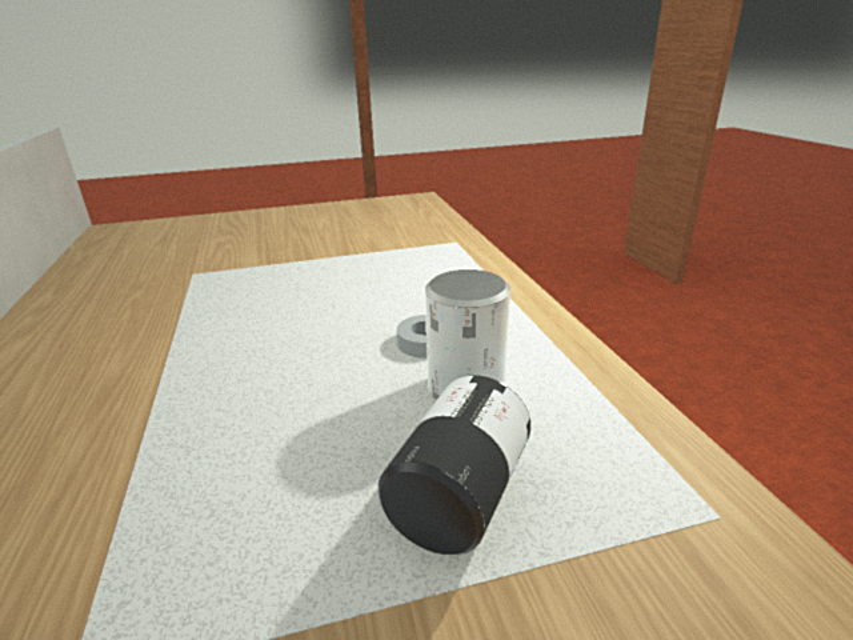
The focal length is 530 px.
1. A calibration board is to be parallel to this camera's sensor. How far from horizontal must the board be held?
approximately 62 degrees
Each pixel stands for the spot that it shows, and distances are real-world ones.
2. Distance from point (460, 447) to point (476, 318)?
approximately 13.1 centimetres
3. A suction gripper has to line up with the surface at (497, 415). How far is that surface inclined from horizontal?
approximately 34 degrees
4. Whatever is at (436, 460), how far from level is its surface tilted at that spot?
approximately 5 degrees
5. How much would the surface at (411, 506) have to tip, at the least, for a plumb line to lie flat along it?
approximately 0 degrees
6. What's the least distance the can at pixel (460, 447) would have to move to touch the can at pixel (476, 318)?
approximately 3.7 centimetres
